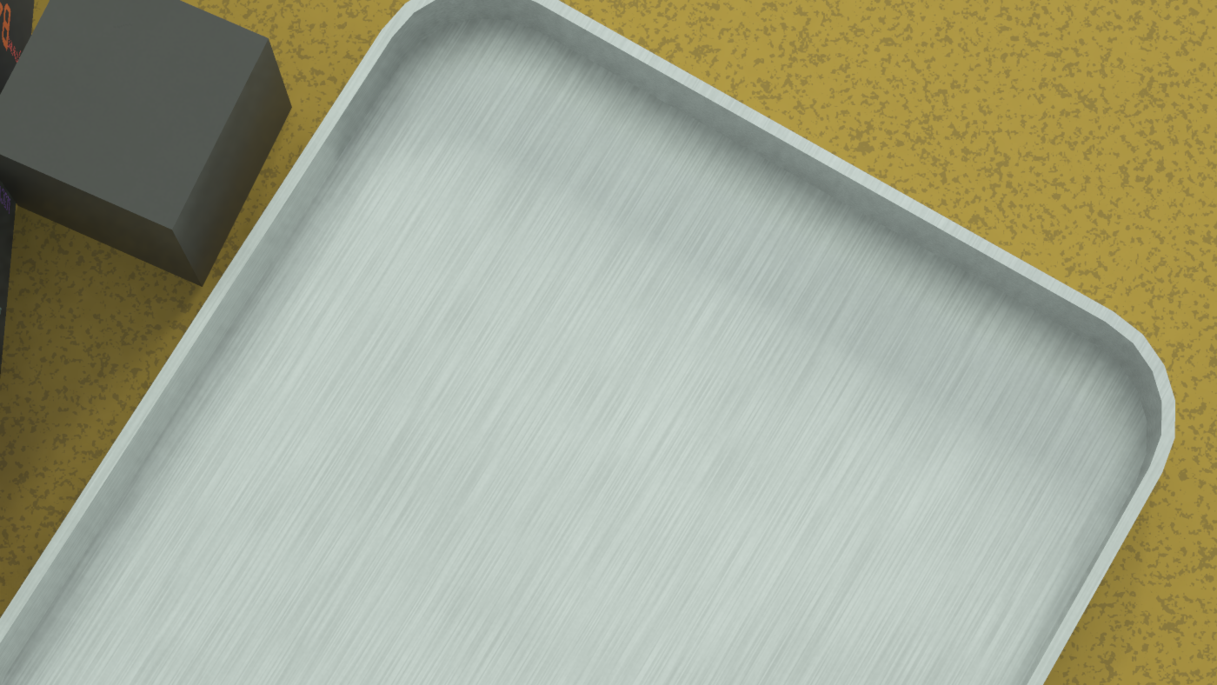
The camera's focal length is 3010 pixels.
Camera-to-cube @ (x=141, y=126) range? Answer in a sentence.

It's 625 millimetres away.

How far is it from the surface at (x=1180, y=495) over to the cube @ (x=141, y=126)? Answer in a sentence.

I get 236 millimetres.

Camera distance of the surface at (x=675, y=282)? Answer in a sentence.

I'd say 660 millimetres.

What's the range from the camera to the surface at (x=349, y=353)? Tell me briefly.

657 millimetres, roughly.

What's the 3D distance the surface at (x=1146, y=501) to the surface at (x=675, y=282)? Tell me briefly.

Around 113 millimetres.

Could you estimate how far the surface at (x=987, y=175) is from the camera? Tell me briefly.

669 millimetres.

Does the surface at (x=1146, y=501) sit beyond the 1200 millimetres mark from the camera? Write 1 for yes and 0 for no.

0

